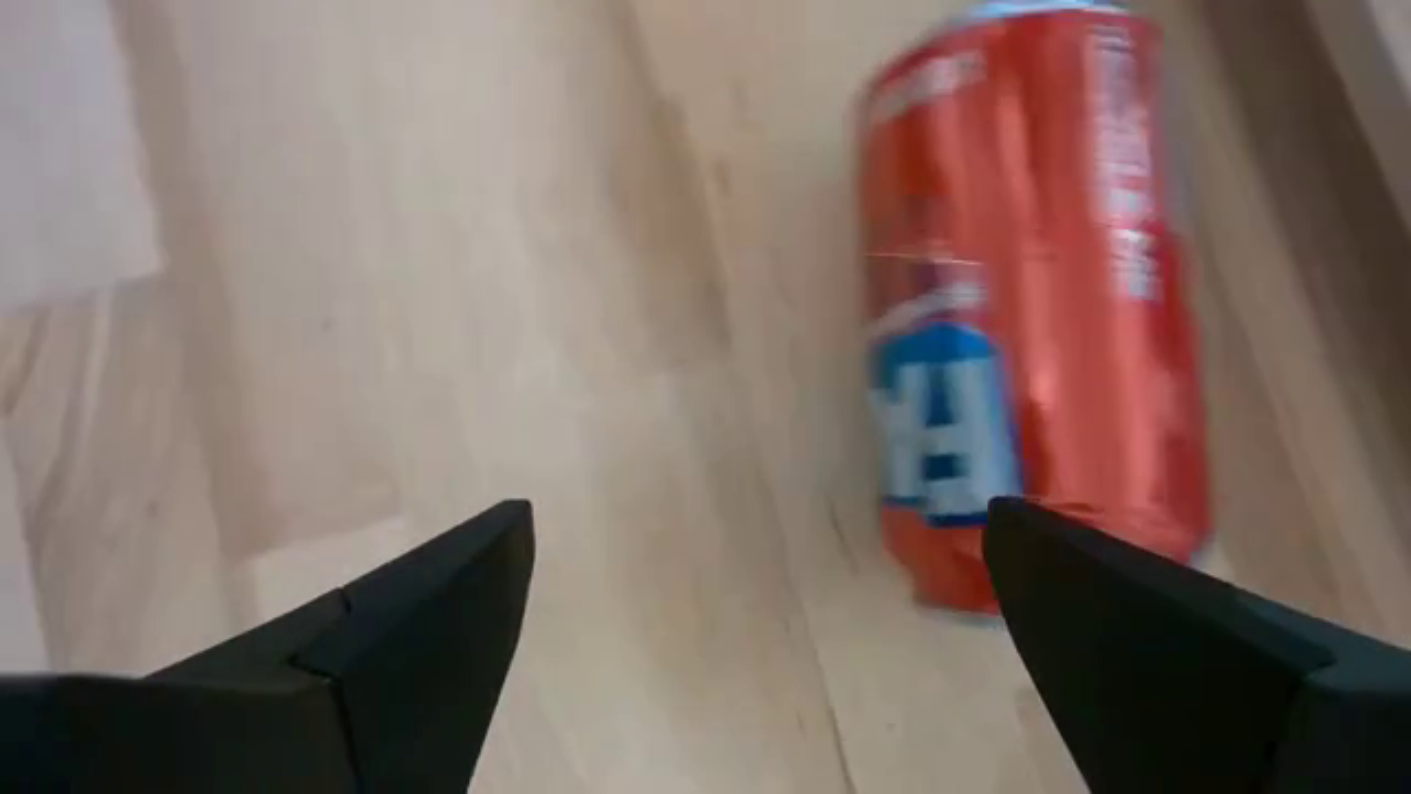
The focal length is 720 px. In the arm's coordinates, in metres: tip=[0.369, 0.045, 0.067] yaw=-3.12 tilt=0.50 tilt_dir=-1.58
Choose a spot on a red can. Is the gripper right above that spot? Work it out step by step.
Red can: pixel (1037, 387)
Where the gripper would land: (740, 516)
Gap right in the picture: about 0.051 m
Gap up in the picture: about 0.024 m
Picture right, in the arm's axes = (cos(yaw), sin(yaw)) = (cos(-3.12), sin(-3.12)) = (-1.000, -0.022)
Picture up, in the arm's axes = (-sin(yaw), cos(yaw)) = (0.022, -1.000)
Move = gap right * picture right + gap up * picture up = 0.051 * (-1.000, -0.022) + 0.024 * (0.022, -1.000) = (-0.050, -0.025) m
Goal = tip + move = (0.369, 0.045) + (-0.050, -0.025) = (0.319, 0.020) m
Length of the move = sqrt((-0.050)^2 + (-0.025)^2) = 0.056 m
Lined up (within 0.02 m)? 0.056 >= 0.02, so no
